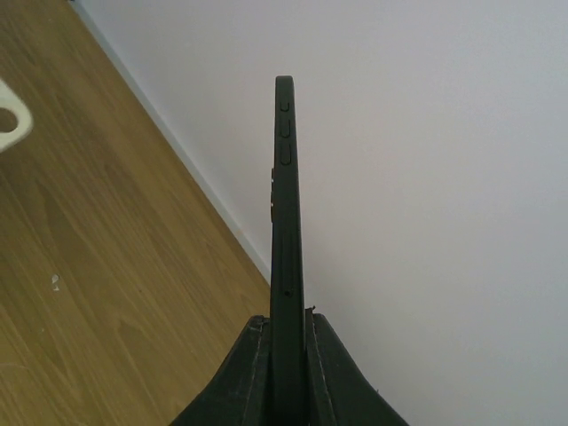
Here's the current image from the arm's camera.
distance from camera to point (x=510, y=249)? 0.398 m
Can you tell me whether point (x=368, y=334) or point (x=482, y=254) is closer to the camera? point (x=482, y=254)
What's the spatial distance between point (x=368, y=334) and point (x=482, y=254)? 0.212 m
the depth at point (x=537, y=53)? 0.332 m
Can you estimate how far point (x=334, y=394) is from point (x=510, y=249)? 0.427 m
